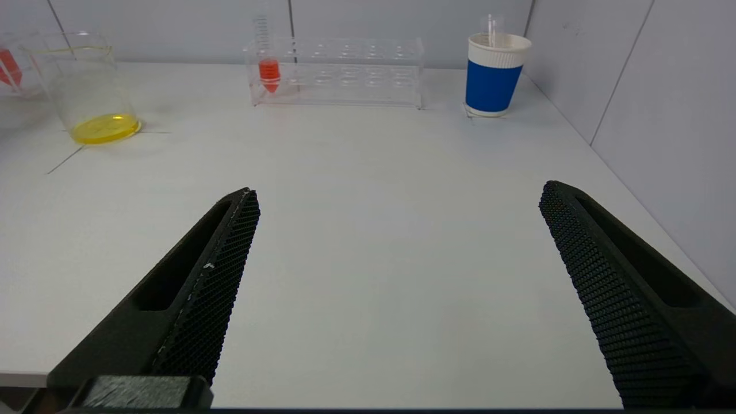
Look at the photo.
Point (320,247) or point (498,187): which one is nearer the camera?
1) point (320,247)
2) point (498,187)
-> 1
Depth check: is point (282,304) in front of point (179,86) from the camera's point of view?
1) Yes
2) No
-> 1
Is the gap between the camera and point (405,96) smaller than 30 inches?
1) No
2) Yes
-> 2
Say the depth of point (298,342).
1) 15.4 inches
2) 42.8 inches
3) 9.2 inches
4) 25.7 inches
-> 3
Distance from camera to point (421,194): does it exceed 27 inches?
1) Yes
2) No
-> 2
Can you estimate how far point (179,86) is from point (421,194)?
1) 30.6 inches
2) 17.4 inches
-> 2
